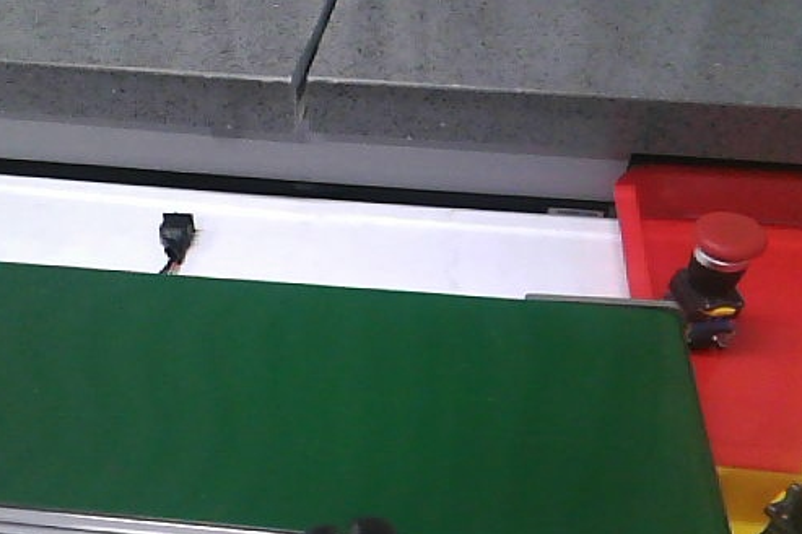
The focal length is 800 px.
What's the actual width across the red button? 3.4 centimetres
How much distance separates the camera from the green conveyor belt? 35.2 centimetres
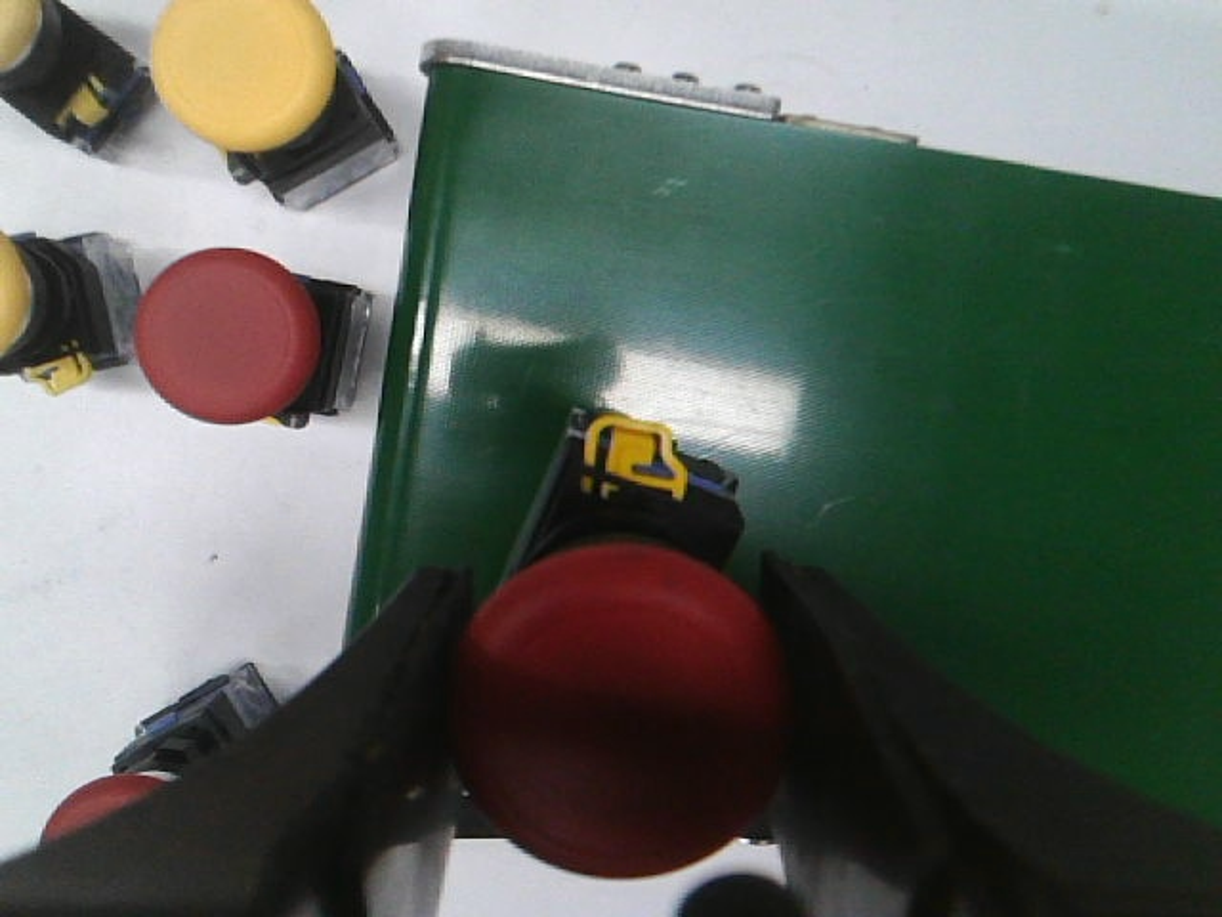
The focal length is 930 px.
How much distance separates the camera from the red button at (226,323)? 20.0 centimetres
